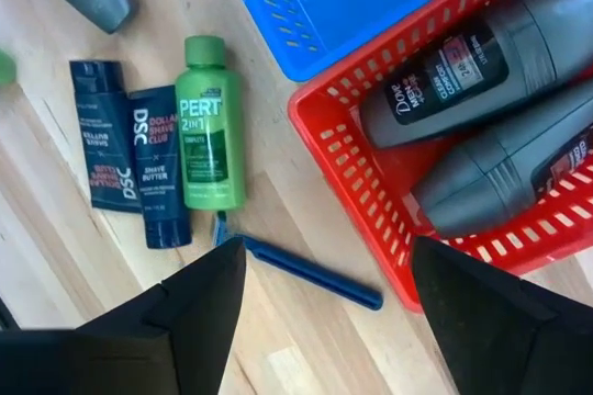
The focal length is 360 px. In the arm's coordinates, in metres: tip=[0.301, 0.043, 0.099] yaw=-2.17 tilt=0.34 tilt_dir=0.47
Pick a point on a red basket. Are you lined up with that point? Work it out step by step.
Red basket: pixel (337, 144)
Where the gripper would land: (359, 218)
Gap right in the picture: about -0.015 m
Gap up in the picture: about 0.030 m
Picture right, in the arm's axes = (cos(yaw), sin(yaw)) = (cos(-2.17), sin(-2.17)) = (-0.564, -0.826)
Picture up, in the arm's axes = (-sin(yaw), cos(yaw)) = (0.826, -0.564)
Move = gap right * picture right + gap up * picture up = -0.015 * (-0.564, -0.826) + 0.030 * (0.826, -0.564) = (0.033, -0.005) m
Target = tip + move = (0.301, 0.043) + (0.033, -0.005) = (0.334, 0.038) m
Distance to move = sqrt(0.033^2 + (-0.005)^2) = 0.033 m
Lined up (within 0.02 m)? 0.033 >= 0.02, so no
